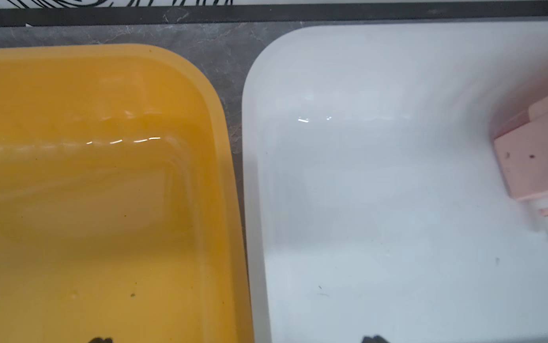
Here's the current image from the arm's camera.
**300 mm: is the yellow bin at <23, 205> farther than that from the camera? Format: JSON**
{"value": false}

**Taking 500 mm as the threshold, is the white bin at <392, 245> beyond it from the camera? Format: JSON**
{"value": false}

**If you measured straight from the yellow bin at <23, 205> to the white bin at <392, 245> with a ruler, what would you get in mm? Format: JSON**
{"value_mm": 272}

